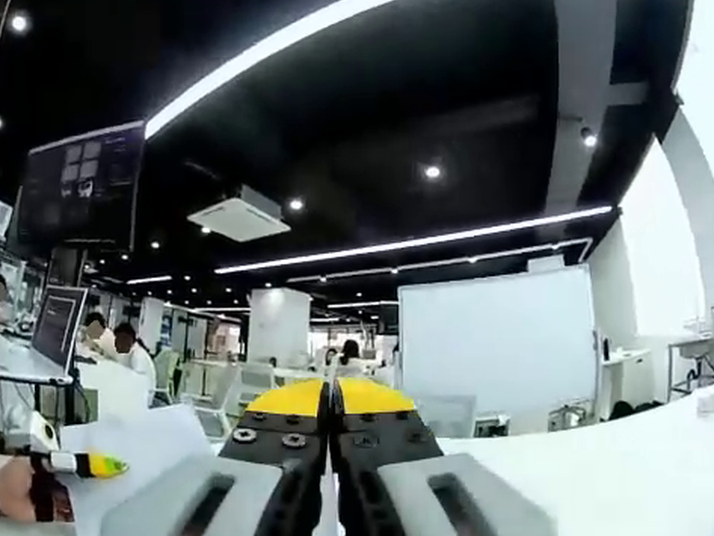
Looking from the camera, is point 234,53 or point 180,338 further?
point 180,338

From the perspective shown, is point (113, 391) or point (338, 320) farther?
point (338, 320)

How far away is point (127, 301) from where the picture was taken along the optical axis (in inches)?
203.14

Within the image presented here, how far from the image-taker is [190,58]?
5.802ft

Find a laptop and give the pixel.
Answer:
[27,340]

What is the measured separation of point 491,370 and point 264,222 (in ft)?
9.750

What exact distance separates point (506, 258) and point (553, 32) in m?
4.242

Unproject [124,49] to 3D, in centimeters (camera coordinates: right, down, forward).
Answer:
(-177.5, -165.7, 150.4)

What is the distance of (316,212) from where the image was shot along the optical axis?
4.055 m

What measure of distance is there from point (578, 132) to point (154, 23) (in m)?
3.811

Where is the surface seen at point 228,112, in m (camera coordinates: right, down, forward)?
(-1.114, -1.353, 2.376)

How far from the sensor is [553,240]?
4.663 metres

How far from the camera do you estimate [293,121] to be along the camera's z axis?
8.429ft

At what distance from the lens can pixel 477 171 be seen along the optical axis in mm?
3224

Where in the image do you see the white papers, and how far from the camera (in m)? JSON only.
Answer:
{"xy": [148, 455], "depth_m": 0.263}

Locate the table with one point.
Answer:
[630, 474]

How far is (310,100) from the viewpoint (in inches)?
92.27

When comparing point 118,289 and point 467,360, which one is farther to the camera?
point 118,289

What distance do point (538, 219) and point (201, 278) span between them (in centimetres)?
529.8

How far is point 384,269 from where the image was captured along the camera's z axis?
5199 millimetres

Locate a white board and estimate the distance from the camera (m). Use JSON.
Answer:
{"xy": [495, 340], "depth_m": 1.232}
